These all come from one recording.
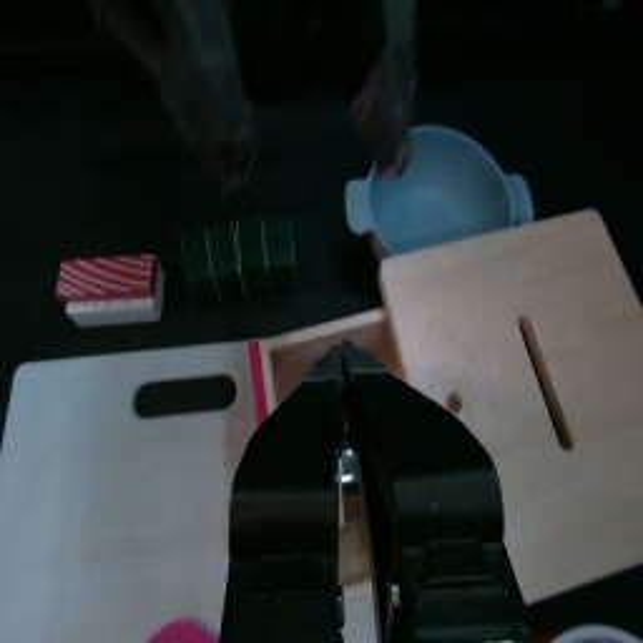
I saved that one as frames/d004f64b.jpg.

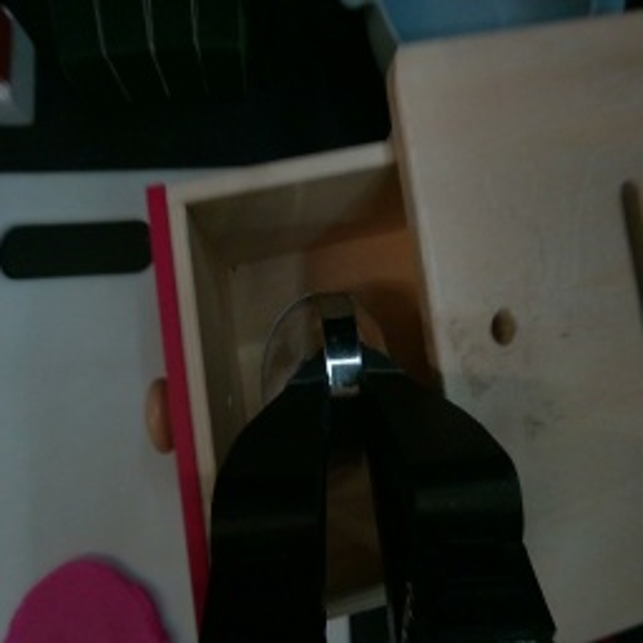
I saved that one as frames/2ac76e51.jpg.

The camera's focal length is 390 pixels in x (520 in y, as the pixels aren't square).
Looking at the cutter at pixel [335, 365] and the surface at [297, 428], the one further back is the cutter at pixel [335, 365].
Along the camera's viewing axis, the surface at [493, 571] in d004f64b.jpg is 6.8 cm out.
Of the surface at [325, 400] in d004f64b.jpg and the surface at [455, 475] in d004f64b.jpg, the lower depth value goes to the surface at [455, 475] in d004f64b.jpg.
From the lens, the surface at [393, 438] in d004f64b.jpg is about 8.3 cm away.
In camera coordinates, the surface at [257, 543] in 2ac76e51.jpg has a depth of 7.0 cm.
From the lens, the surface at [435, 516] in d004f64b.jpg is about 7.1 cm away.
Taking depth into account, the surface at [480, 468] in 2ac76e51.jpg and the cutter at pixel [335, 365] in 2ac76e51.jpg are 5.1 cm apart.
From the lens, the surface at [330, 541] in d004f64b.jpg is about 7.1 cm away.
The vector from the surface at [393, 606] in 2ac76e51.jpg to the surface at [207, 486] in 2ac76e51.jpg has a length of 5.5 cm.
